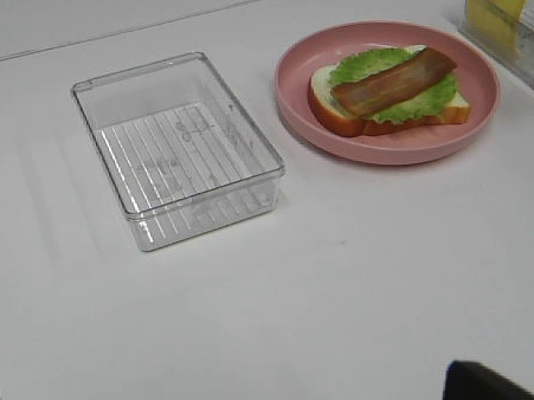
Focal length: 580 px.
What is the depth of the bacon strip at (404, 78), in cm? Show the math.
Real size ~ 12.0 cm
Endpoints: (341, 105), (452, 59)
Size in the image = sqrt((452 - 341)**2 + (105 - 59)**2) = 120 px
Depth = focal length * real size / size in the image = 580 * 12.0 / 120 = 58.0 cm
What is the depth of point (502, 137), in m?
0.544
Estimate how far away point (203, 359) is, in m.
0.404
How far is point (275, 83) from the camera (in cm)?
56.9
